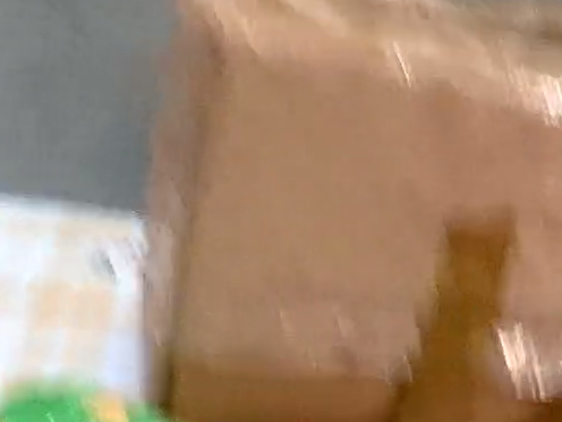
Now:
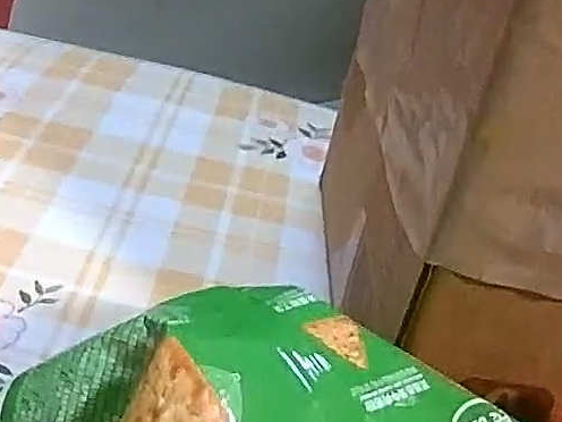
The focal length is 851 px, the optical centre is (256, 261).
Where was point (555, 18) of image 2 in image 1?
[220, 181]
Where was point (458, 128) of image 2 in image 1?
[174, 261]
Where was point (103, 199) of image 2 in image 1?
out of view
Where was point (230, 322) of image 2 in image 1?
[36, 411]
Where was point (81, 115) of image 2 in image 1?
out of view
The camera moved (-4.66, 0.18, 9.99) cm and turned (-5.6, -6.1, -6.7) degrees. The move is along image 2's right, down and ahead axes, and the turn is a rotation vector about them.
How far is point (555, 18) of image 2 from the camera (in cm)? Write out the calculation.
Same point in image 1: (220, 181)
Lens distortion: too large to triangulate
Estimated depth ≈ 18.3 cm
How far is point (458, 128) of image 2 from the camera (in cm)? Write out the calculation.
Same point in image 1: (174, 261)
Lens distortion: too large to triangulate
Estimated depth ≈ 21.2 cm
